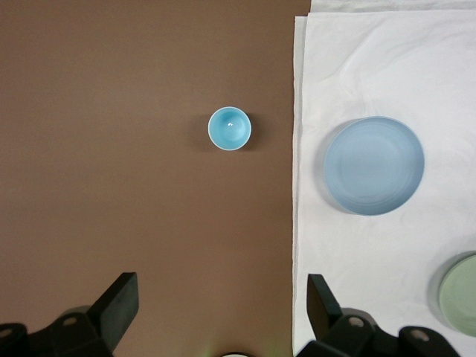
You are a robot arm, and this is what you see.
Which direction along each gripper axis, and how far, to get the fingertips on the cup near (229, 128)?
Left by 0.012 m; up by 0.132 m; forward by 0.429 m

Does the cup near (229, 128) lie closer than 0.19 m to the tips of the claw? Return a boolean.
False

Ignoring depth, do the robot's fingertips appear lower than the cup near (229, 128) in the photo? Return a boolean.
True

